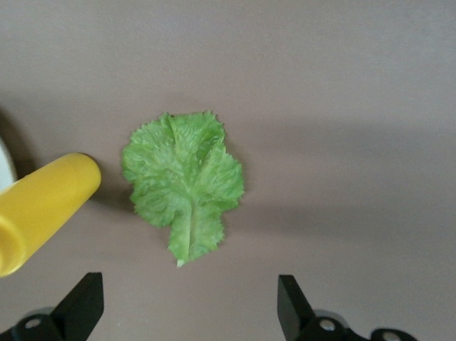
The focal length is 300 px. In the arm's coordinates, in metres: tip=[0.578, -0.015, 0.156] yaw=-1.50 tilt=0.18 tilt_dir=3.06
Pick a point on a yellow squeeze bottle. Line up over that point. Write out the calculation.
Yellow squeeze bottle: pixel (11, 225)
Spot straight below the gripper: (203, 193)
Gap right in the picture ≈ -0.112 m
Gap up in the picture ≈ 0.023 m (as if seen from straight overhead; perspective puts the point's pixel below the landing spot)
Picture right, in the arm's axes = (cos(yaw), sin(yaw)) = (cos(-1.50), sin(-1.50)) = (0.071, -0.997)
Picture up, in the arm's axes = (-sin(yaw), cos(yaw)) = (0.997, 0.071)
Move = gap right × picture right + gap up × picture up = -0.112 × (0.071, -0.997) + 0.023 × (0.997, 0.071) = (0.015, 0.113) m
New position = tip + move = (0.578, -0.015) + (0.015, 0.113) = (0.593, 0.098) m
Length of the move = √(0.015² + 0.113²) = 0.114 m
Lined up to begin with (within 0.02 m)? 0.114 ≥ 0.02, so no
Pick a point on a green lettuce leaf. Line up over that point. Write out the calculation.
Green lettuce leaf: pixel (182, 172)
Spot straight below the gripper: (203, 193)
Gap right in the picture ≈ -0.021 m
Gap up in the picture ≈ 0.021 m
Picture right, in the arm's axes = (cos(yaw), sin(yaw)) = (cos(-1.50), sin(-1.50)) = (0.071, -0.997)
Picture up, in the arm's axes = (-sin(yaw), cos(yaw)) = (0.997, 0.071)
Move = gap right × picture right + gap up × picture up = -0.021 × (0.071, -0.997) + 0.021 × (0.997, 0.071) = (0.019, 0.022) m
New position = tip + move = (0.578, -0.015) + (0.019, 0.022) = (0.597, 0.007) m
Length of the move = √(0.019² + 0.022²) = 0.029 m
Lined up to begin with (within 0.02 m)? 0.029 ≥ 0.02, so no
